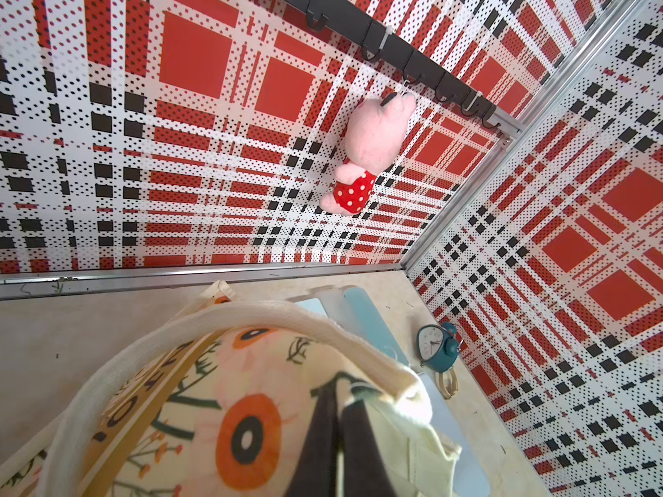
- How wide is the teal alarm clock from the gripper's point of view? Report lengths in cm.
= 9.5
